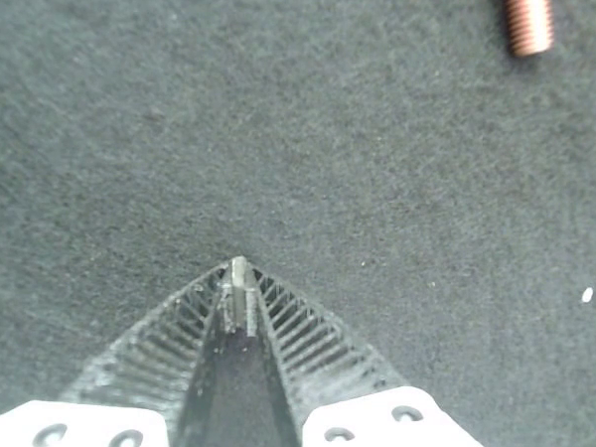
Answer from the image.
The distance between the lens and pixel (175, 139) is 14 cm.
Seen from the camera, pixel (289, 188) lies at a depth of 14 cm.
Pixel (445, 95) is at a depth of 15 cm.
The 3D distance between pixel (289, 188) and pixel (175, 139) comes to 4 cm.
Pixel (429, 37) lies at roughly 14 cm from the camera.
